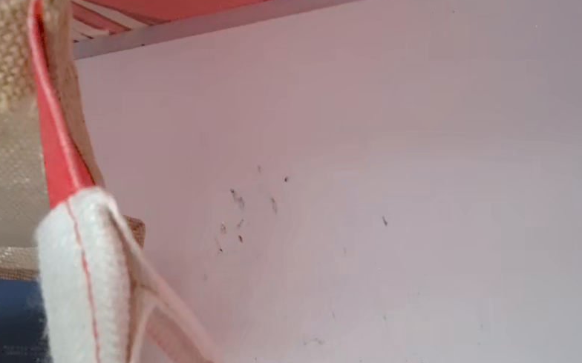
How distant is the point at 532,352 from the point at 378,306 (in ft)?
0.276

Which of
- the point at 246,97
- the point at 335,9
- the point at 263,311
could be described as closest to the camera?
the point at 263,311

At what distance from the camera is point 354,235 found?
0.383 metres

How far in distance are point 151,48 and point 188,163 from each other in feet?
0.405

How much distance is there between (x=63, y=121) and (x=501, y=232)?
1.131 feet

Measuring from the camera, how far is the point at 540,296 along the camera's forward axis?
14.51 inches

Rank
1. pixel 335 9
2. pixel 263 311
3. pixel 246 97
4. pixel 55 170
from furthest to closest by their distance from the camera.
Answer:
pixel 335 9, pixel 246 97, pixel 263 311, pixel 55 170

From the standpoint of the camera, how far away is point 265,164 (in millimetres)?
407

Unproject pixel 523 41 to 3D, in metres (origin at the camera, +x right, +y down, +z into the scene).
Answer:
(0.155, -0.092, 0.445)

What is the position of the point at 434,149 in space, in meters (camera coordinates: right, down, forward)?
(0.093, -0.020, 0.410)

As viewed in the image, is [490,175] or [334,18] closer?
[490,175]

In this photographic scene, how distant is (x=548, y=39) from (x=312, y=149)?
0.574 ft

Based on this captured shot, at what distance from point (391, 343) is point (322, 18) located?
0.827 ft

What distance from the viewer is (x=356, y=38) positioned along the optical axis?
0.451 metres

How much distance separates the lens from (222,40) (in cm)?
45.9

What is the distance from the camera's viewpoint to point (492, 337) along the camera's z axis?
1.174 feet

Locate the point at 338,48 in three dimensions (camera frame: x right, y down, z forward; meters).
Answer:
(0.031, -0.100, 0.449)

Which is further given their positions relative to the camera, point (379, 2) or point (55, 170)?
point (379, 2)

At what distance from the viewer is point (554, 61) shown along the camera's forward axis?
17.19 inches

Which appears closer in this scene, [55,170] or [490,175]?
[55,170]

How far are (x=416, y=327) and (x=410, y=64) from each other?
0.621 ft

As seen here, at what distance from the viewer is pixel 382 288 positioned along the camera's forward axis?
369mm

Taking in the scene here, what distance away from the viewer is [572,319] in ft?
1.192
